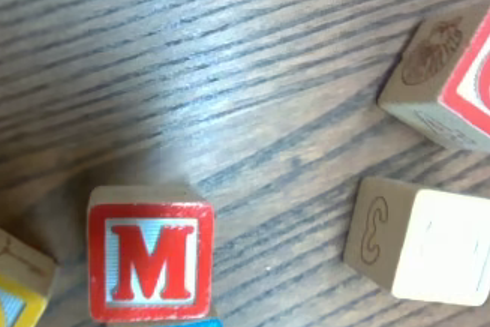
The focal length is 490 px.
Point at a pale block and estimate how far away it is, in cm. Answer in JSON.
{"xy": [429, 233], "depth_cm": 12.7}
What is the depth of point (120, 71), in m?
0.137
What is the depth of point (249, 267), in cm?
15.5
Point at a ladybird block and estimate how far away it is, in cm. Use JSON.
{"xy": [486, 69], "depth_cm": 12.0}
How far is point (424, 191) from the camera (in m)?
0.125
